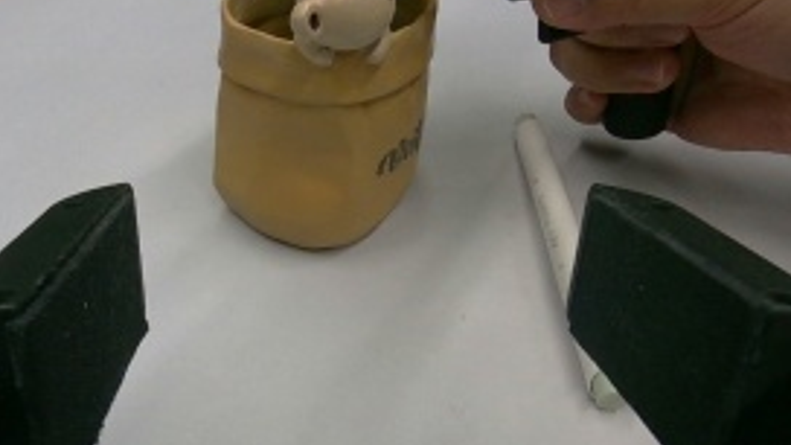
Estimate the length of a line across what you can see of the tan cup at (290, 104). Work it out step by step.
Real size ≈ 6.8 cm
Edge pixels: (220, 96), (419, 120)
Size in the image = √((419 − 220)² + (120 − 96)²) = 200 px
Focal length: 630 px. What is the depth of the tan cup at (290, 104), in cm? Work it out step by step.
Distance from the camera = focal length × real size ÷ size in the image = 630 × 6.8 ÷ 200 = 21.4 cm
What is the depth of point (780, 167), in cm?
27.5
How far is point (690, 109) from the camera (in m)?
0.247
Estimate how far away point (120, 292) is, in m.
0.100
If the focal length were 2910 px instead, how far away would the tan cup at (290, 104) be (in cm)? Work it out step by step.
Distance from the camera = focal length × real size ÷ size in the image = 2910 × 6.8 ÷ 200 = 98.9 cm
